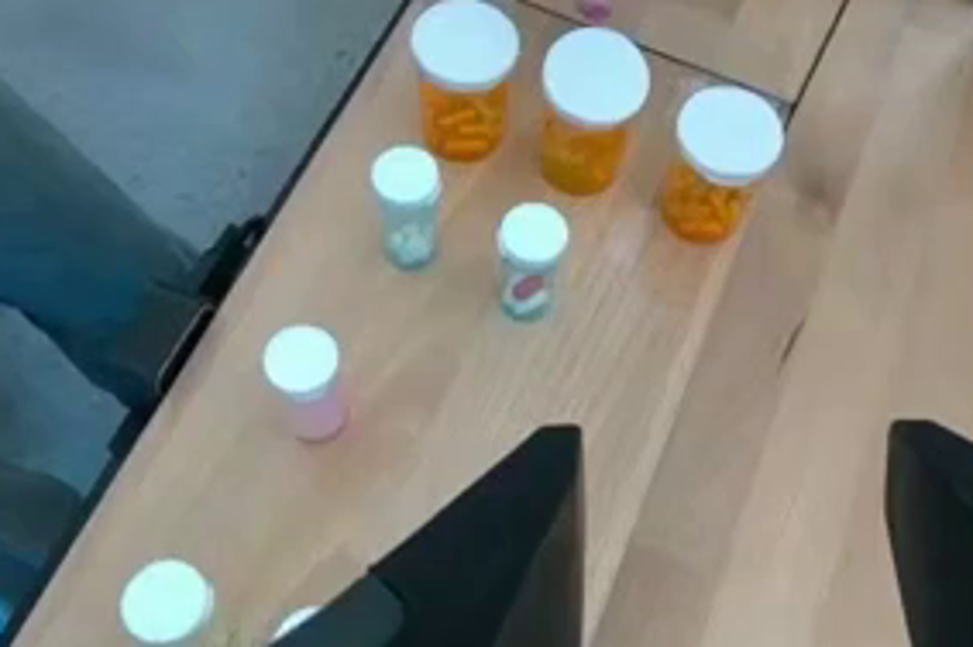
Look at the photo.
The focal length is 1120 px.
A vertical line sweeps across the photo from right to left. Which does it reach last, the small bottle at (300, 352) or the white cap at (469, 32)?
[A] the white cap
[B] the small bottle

[B] the small bottle

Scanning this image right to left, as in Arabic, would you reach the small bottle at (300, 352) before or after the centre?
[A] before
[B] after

[B] after

